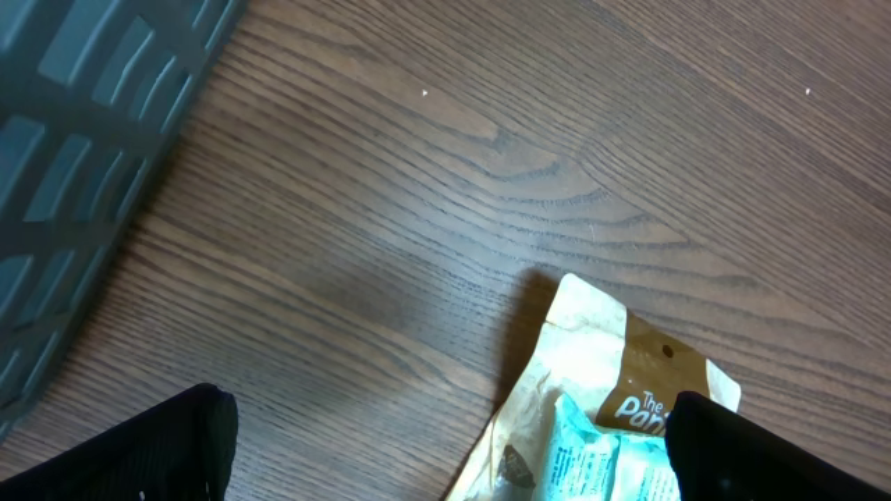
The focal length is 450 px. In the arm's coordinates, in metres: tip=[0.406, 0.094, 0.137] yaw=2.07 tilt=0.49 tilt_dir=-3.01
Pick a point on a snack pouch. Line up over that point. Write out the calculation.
Snack pouch: at (607, 361)
Going straight down, the gripper lands at: (392, 313)
Error right in the picture ≈ 0.100 m
Error up in the picture ≈ -0.018 m
Picture right, in the arm's axes = (cos(yaw), sin(yaw)) = (cos(2.07), sin(2.07)) = (-0.479, 0.878)
Picture up, in the arm's axes = (-sin(yaw), cos(yaw)) = (-0.878, -0.479)
Move = error right × picture right + error up × picture up = 0.100 × (-0.479, 0.878) + (-0.018) × (-0.878, -0.479) = (-0.032, 0.096) m
Target = tip + move = (0.406, 0.094) + (-0.032, 0.096) = (0.374, 0.190) m
Length of the move = √((-0.032)² + 0.096²) = 0.101 m
Lined up to begin with (within 0.02 m)? 0.101 ≥ 0.02, so no
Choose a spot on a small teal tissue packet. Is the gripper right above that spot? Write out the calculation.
Small teal tissue packet: at (604, 465)
Going straight down, the gripper lands at: (392, 313)
Error right in the picture ≈ 0.089 m
Error up in the picture ≈ -0.060 m
Picture right, in the arm's axes = (cos(yaw), sin(yaw)) = (cos(2.07), sin(2.07)) = (-0.479, 0.878)
Picture up, in the arm's axes = (-sin(yaw), cos(yaw)) = (-0.878, -0.479)
Move = error right × picture right + error up × picture up = 0.089 × (-0.479, 0.878) + (-0.060) × (-0.878, -0.479) = (0.010, 0.107) m
Target = tip + move = (0.406, 0.094) + (0.010, 0.107) = (0.416, 0.201) m
Length of the move = √(0.010² + 0.107²) = 0.107 m
Lined up (within 0.02 m)? 0.107 ≥ 0.02, so no
